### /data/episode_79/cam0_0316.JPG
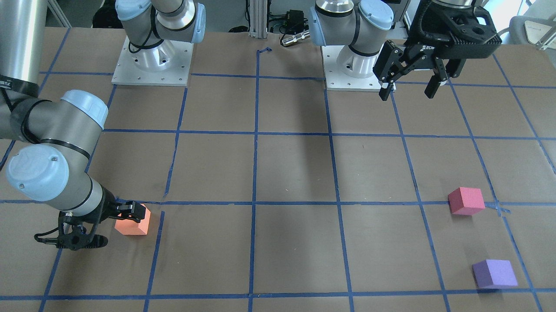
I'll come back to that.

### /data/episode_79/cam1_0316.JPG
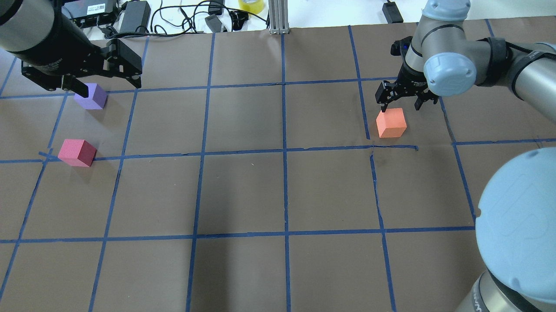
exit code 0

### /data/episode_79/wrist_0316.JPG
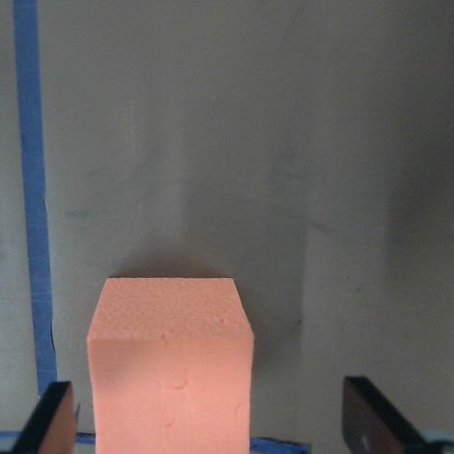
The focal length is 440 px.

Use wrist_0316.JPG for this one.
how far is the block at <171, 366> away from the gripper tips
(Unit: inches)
0.7in
